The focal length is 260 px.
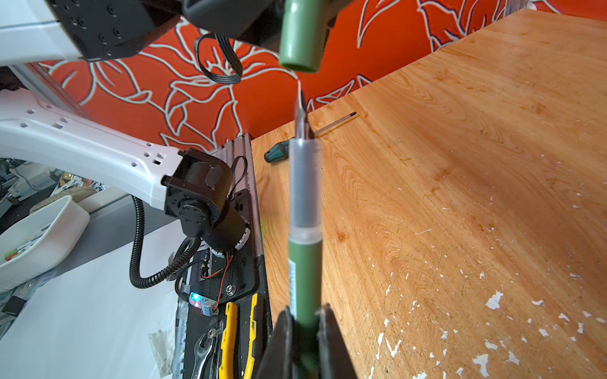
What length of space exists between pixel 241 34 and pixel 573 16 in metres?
0.752

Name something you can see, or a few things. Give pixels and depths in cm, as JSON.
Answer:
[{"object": "green cap", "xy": [301, 32], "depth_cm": 7.4}, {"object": "green pen", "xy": [305, 264], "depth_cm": 8.6}]

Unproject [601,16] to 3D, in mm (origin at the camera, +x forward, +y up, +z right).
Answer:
(475, 314, 582)

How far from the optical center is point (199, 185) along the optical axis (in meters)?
0.318

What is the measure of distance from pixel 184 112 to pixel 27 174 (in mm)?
808

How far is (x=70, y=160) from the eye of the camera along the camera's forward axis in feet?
1.003

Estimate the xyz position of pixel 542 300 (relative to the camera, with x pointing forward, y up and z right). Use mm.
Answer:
(239, -96, 223)

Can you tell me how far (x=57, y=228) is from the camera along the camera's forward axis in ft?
1.800

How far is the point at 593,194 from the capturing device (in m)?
0.278

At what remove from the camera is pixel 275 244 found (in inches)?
15.51

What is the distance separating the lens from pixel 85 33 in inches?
8.12

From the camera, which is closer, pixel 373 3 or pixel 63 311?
pixel 63 311

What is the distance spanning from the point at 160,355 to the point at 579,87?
0.701m

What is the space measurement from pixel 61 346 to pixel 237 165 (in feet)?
1.316

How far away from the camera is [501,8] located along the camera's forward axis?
0.609 m

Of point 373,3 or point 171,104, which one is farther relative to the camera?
point 171,104

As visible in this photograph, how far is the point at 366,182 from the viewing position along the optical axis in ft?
1.343

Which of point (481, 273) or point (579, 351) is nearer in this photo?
point (579, 351)
